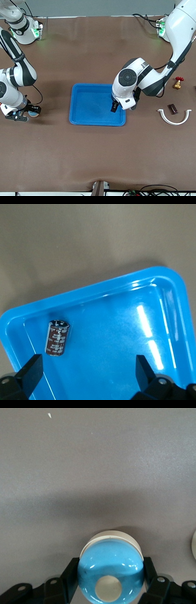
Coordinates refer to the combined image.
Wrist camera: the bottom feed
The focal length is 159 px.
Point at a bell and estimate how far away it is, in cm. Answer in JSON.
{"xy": [110, 565], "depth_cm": 11.9}
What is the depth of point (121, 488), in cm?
16.3
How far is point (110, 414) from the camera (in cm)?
15.4
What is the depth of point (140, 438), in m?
0.156
